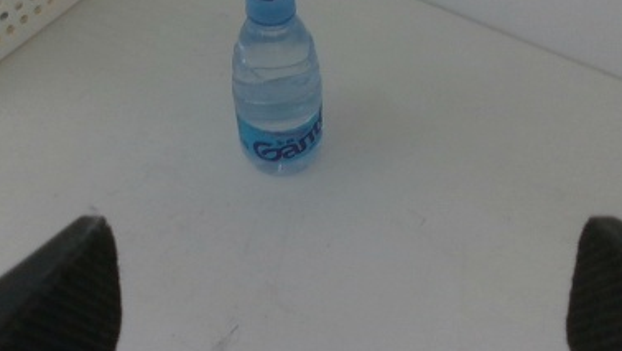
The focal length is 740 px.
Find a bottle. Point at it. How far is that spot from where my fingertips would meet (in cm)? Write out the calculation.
Where the fingertips would meet: at (345, 272), depth ≈ 11.9 cm
Bottle: at (277, 83), depth ≈ 50.1 cm
Forward = object depth - fingertip depth = 50.1 - 11.9 = 38.2 cm
Right of the fingertips ≈ -2.5 cm
Down from the fingertips ≈ -2.5 cm
Total distance = √(forward² + right² + down²) = √(38.2² + (-2.5)² + (-2.5)²) = 38.4 cm
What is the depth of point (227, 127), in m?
0.62
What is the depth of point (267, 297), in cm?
51.3
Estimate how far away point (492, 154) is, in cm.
59.5
